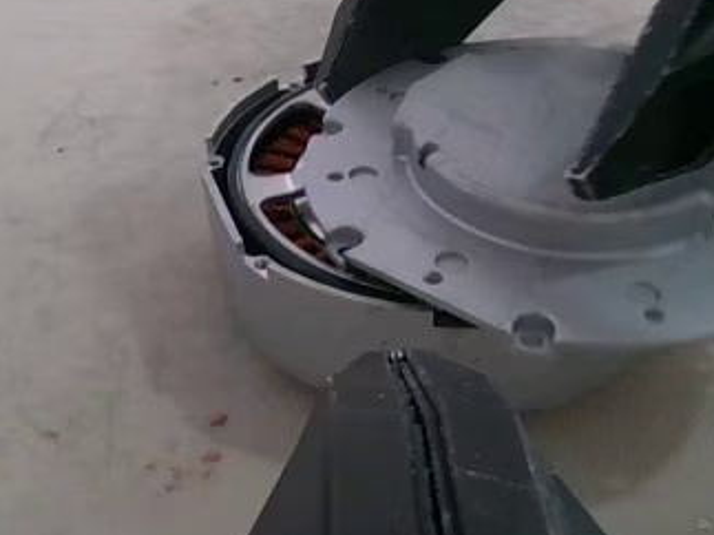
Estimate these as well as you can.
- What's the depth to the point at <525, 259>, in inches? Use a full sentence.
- The camera sees the point at <525, 259> at a depth of 5.0 inches.
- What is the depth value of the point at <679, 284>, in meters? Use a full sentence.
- Seen from the camera, the point at <679, 284> lies at a depth of 0.125 meters.
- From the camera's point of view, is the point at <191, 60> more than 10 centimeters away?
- yes
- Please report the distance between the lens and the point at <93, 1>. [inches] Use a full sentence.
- Seen from the camera, the point at <93, 1> lies at a depth of 12.2 inches.
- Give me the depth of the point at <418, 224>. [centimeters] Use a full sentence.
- Measured from the camera, the point at <418, 224> is 13.6 centimeters away.
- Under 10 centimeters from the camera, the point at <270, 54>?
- no
